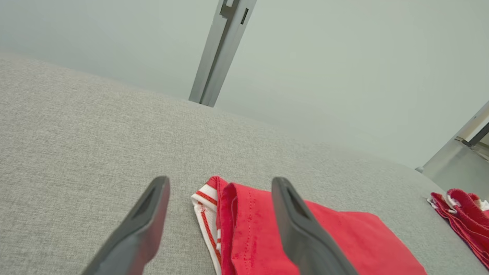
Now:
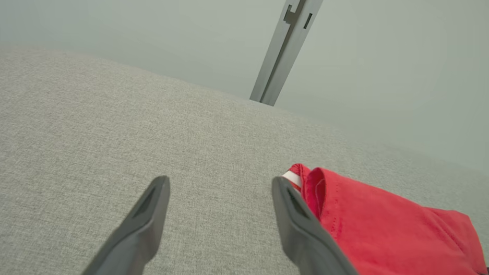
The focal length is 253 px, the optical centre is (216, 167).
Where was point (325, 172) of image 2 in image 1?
[239, 188]
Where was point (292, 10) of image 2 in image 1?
[228, 4]
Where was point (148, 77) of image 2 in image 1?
[59, 75]
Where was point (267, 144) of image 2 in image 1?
[191, 152]
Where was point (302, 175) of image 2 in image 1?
[219, 189]
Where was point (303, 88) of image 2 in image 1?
[244, 85]
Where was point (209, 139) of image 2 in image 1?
[122, 149]
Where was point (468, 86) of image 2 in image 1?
[394, 84]
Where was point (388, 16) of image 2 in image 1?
[321, 15]
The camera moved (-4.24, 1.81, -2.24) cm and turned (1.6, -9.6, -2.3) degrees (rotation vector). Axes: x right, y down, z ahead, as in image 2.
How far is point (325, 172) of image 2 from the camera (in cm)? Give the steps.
In image 1: (239, 188)
Lens distortion: small
Without the rotation = (239, 188) rotated by (-1.6, 9.6, 2.3) degrees = (282, 198)
Parallax in x = 282 - 325 = -43 px
Pixels from centre = 282 - 216 = 66 px
Depth = (focal length * move right - pixels from centre * move ahead) / parallax = (253 * (-4.24) - 66 * (-2.24)) / (-43) = (-1072.72 - (-147.84)) / (-43) = -924.88 / (-43) = 21.5 cm
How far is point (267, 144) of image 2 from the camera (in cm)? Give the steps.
In image 1: (191, 152)
Lens distortion: small
Without the rotation = (191, 152) rotated by (-1.6, 9.6, 2.3) degrees = (234, 159)
Parallax in x = 234 - 267 = -33 px
Pixels from centre = 234 - 216 = 18 px
Depth = (focal length * move right - pixels from centre * move ahead) / parallax = (253 * (-4.24) - 18 * (-2.24)) / (-33) = (-1072.72 - (-40.32)) / (-33) = -1032.4 / (-33) = 31.3 cm
